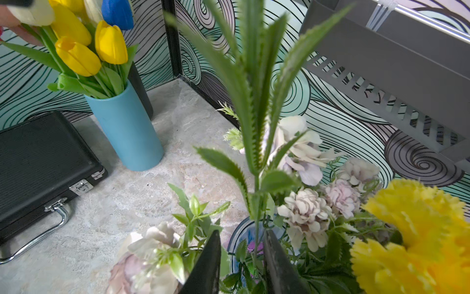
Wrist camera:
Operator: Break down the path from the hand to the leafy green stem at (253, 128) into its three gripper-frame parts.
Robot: Right by 0.5 cm, up by 6.5 cm, back by 0.2 cm.
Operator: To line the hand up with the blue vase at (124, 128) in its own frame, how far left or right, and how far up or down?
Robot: Left by 23.0 cm, down by 2.8 cm.
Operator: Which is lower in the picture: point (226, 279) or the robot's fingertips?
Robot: Point (226, 279).
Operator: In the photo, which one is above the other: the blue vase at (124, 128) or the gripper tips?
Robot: The blue vase at (124, 128).
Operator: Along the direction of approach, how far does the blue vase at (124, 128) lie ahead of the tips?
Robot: About 24.0 cm.
